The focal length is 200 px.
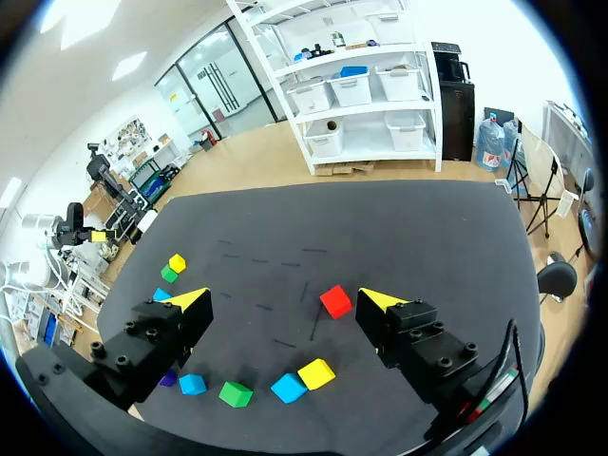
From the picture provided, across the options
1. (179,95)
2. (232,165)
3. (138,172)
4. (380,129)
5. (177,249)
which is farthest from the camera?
(179,95)

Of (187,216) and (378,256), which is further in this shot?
(187,216)

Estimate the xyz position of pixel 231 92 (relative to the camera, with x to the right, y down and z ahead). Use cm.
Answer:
(-109.3, -239.0, 308.5)

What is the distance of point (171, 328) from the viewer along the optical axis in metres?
0.063

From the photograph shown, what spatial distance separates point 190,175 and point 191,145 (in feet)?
4.773

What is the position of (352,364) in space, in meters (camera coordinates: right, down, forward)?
(0.078, 0.179, 0.194)

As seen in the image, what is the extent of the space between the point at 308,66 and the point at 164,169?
370.1cm

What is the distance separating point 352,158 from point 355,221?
4.388 ft

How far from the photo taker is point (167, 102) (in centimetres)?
339.4

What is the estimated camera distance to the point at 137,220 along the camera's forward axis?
6.818ft

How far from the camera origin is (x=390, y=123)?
128.3cm

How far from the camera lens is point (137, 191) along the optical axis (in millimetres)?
2738

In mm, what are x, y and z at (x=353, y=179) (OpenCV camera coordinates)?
(522, -339, 1562)

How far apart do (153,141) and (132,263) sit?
13.331ft

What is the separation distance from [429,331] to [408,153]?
1589 mm

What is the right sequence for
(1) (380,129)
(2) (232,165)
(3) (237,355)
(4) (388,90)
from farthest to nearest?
1. (2) (232,165)
2. (1) (380,129)
3. (4) (388,90)
4. (3) (237,355)

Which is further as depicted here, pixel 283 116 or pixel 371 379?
pixel 283 116

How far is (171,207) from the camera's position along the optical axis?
0.737 meters

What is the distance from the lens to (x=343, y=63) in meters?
1.247

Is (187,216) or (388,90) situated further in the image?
(388,90)

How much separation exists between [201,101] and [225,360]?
441.1 cm

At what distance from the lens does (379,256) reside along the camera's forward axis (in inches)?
11.13

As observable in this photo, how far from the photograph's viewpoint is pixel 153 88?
301.7cm
